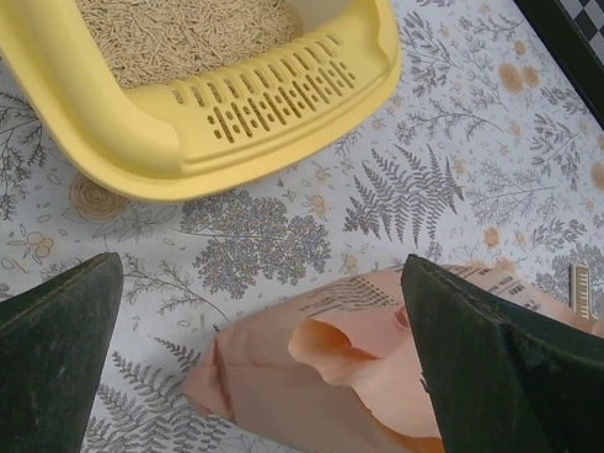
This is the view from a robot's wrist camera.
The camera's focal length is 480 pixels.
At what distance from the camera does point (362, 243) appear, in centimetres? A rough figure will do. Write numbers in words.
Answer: forty-three centimetres
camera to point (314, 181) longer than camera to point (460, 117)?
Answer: nope
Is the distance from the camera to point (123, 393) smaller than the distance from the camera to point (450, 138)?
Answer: yep
